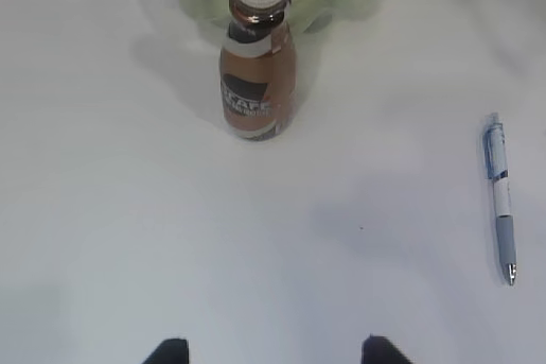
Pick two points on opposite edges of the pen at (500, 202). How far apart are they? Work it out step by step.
Actual size ≈ 14.8 cm
Edges: (491, 116), (510, 285)
Size in the image = sqrt((510 - 491)^2 + (285 - 116)^2) = 170 px
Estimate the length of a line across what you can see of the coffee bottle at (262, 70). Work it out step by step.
Actual size ≈ 5.4 cm
Edges: (221, 70), (296, 70)
Size in the image = 296 - 221 = 75 px
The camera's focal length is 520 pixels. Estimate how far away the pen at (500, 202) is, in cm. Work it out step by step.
Depth = focal length * actual size / size in the image = 520 * 14.8 / 170 = 45.3 cm
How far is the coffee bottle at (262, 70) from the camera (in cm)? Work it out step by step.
Depth = focal length * actual size / size in the image = 520 * 5.4 / 75 = 37.4 cm
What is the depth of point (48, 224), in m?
0.416
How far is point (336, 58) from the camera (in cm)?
46.8
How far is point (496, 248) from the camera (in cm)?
42.2
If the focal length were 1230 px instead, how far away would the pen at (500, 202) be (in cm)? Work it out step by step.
Depth = focal length * actual size / size in the image = 1230 * 14.8 / 170 = 107.1 cm
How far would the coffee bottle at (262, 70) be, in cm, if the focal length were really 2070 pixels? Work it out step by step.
Depth = focal length * actual size / size in the image = 2070 * 5.4 / 75 = 149.0 cm
